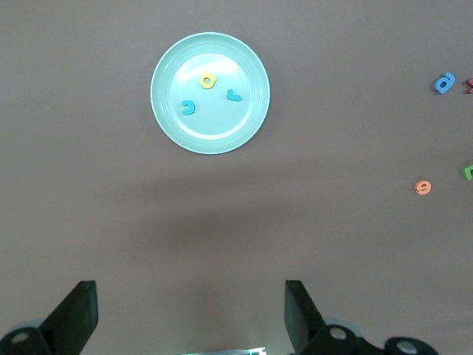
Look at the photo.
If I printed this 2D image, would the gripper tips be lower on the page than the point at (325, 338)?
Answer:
no
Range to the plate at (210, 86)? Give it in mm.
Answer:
540 millimetres
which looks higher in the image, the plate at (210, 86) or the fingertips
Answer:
the plate at (210, 86)
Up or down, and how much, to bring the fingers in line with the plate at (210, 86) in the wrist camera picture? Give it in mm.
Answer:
164 millimetres up
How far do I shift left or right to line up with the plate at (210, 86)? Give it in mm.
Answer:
7 millimetres to the right
